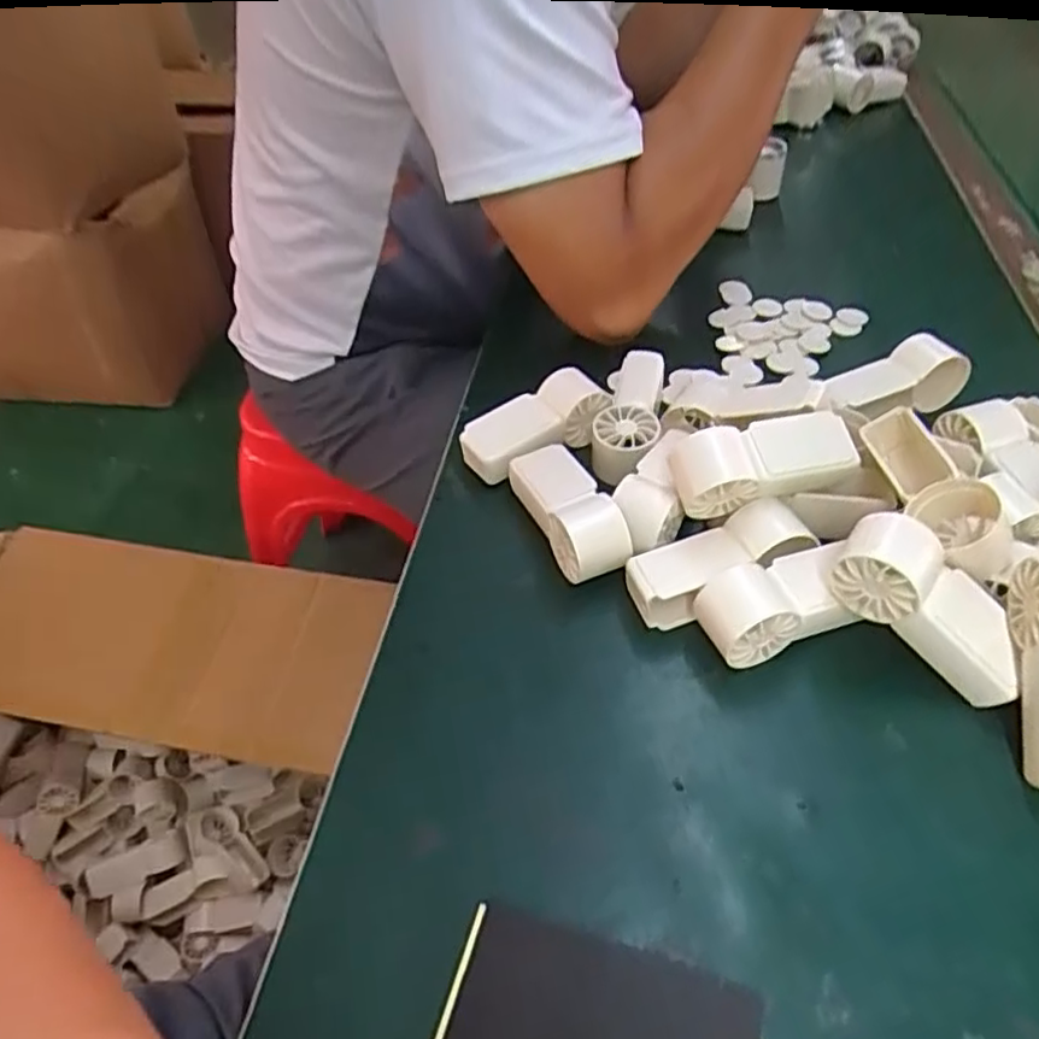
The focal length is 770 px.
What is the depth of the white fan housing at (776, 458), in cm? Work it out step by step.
Edge pixels: (673, 483), (850, 432)
True size ≈ 9.5 cm
Apparent size = √((850 − 673)² + (483 − 432)²) = 184 px
Depth = focal length × true size / apparent size = 770 × 9.5 / 184 = 39.8 cm
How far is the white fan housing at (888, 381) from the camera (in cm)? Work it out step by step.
Edge pixels: (833, 408), (952, 346)
True size ≈ 8.6 cm
Apparent size = √((952 − 833)² + (408 − 346)²) = 134 px
Depth = focal length × true size / apparent size = 770 × 8.6 / 134 = 49.4 cm
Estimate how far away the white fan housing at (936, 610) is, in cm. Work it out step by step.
Edge pixels: (837, 556), (1018, 696)
True size ≈ 10.4 cm
Apparent size = √((1018 − 837)² + (696 − 556)²) = 229 px
Depth = focal length × true size / apparent size = 770 × 10.4 / 229 = 35.0 cm
